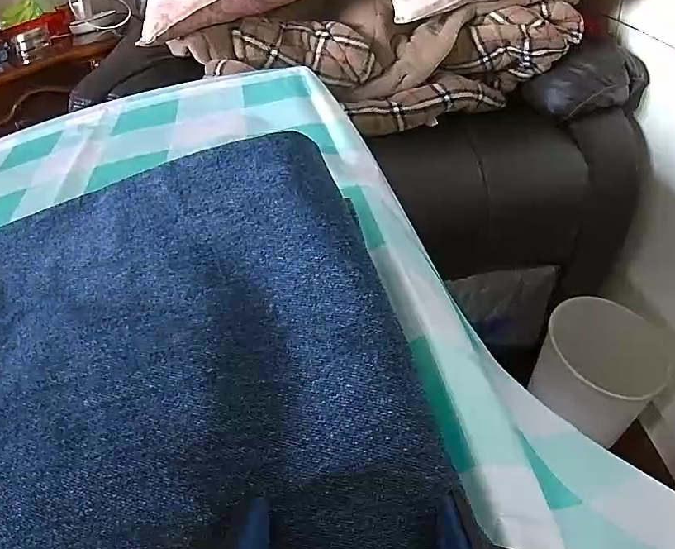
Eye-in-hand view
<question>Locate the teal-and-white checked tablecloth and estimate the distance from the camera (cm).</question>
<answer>(567, 490), 20.6 centimetres</answer>
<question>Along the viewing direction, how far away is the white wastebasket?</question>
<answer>80.9 centimetres</answer>
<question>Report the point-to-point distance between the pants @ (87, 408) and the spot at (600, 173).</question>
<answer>78.9 centimetres</answer>
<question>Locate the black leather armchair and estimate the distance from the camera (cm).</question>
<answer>(517, 184), 68.9 centimetres</answer>
